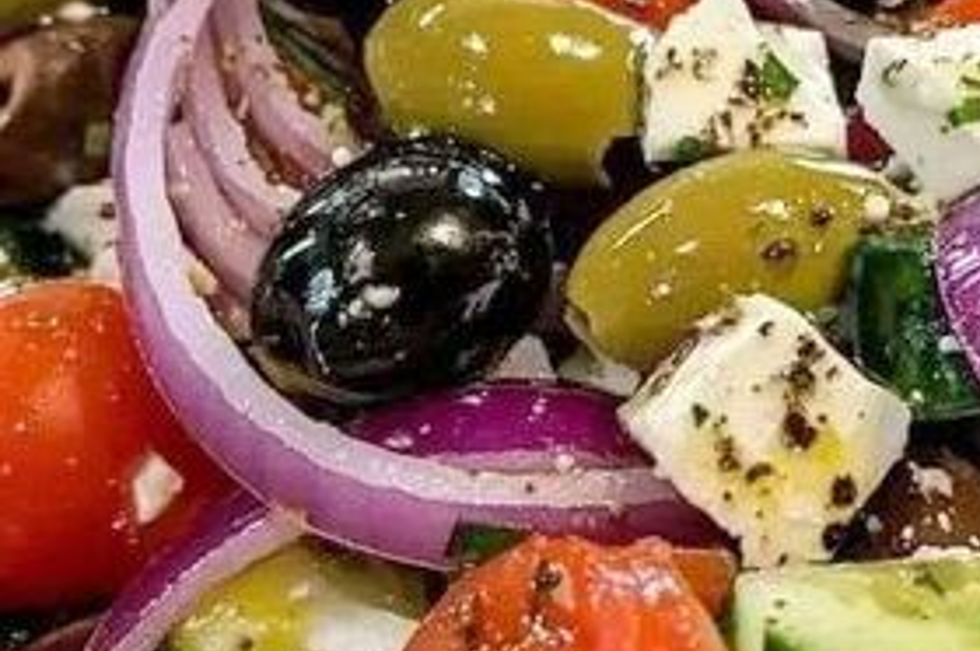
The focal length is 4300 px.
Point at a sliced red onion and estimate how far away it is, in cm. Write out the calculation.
Pixel: (264, 414)
Endpoints: (117, 127), (593, 533)
Apparent size = √((593 - 117)² + (533 - 127)²) = 626 px
Physical size ≈ 4.5 cm
Depth = focal length · physical size / apparent size = 4300 · 4.5 / 626 = 30.9 cm
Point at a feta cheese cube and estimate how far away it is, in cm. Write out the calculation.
Pixel: (768, 428)
Endpoints: (673, 355), (862, 502)
Apparent size = √((862 - 673)² + (502 - 355)²) = 239 px
Physical size ≈ 1.7 cm
Depth = focal length · physical size / apparent size = 4300 · 1.7 / 239 = 30.6 cm
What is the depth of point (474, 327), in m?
0.306
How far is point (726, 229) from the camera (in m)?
0.311
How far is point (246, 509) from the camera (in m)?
0.312
